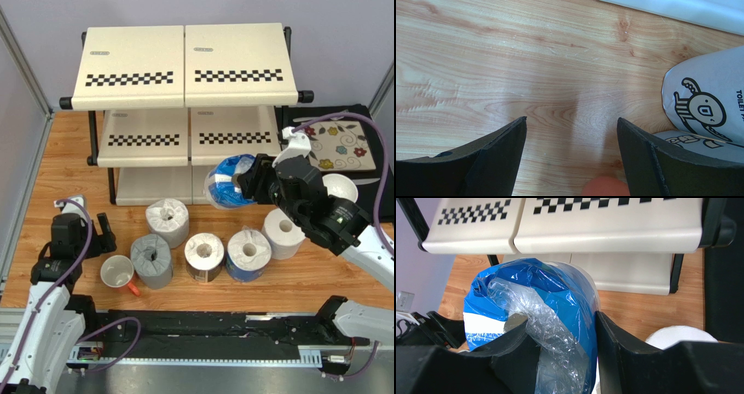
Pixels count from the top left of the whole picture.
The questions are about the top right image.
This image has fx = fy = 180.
Q: Which way to the grey roll at [702, 106] from the tool tip, left or right?
A: right
Q: how far ahead of the gripper tips is the grey roll at [702, 106] along its axis
A: around 2.6 centimeters
